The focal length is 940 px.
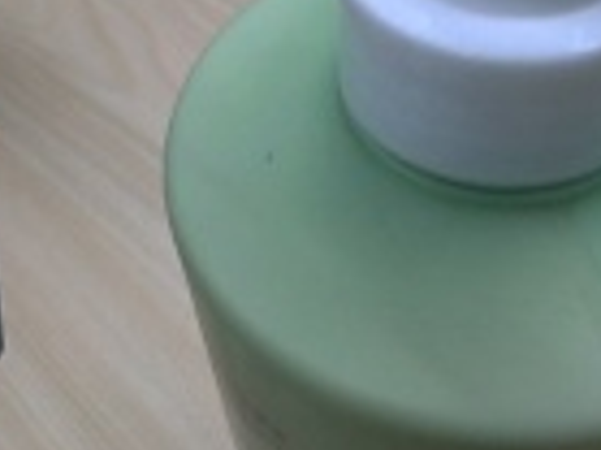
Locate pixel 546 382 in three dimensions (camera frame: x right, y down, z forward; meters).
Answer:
(0.025, 0.016, 0.094)

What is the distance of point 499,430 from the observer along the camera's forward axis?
0.09m

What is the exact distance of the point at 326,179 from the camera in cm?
10.7

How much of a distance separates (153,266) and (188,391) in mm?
50

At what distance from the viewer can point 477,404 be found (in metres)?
0.10

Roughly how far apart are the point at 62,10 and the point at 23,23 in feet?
0.06

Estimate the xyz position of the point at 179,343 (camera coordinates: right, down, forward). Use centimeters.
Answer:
(-3.7, 3.7, 30.6)

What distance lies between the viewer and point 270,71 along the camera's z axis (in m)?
0.12

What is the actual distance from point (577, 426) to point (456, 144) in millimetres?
30

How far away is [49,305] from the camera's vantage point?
319 millimetres

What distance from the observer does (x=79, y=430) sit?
0.955 ft

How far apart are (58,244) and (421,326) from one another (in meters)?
0.25

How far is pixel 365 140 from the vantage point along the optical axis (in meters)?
0.11

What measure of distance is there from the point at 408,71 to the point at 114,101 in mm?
299

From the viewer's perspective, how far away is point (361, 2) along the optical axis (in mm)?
91

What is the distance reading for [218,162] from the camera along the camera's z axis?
0.11 m

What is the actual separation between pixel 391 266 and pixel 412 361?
1.0 cm

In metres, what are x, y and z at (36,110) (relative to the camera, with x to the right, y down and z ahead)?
(-0.103, -0.046, 0.375)
